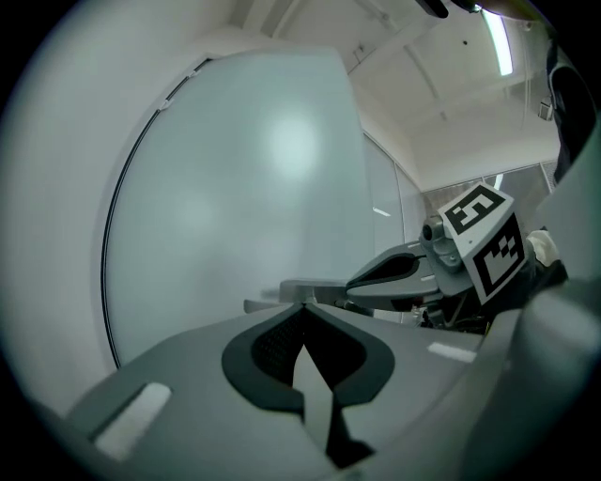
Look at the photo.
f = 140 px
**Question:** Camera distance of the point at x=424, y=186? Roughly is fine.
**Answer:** 2.0 metres

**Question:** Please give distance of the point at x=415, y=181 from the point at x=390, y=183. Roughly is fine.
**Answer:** 1.2 metres

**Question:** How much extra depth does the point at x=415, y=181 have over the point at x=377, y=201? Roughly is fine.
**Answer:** 0.8 metres

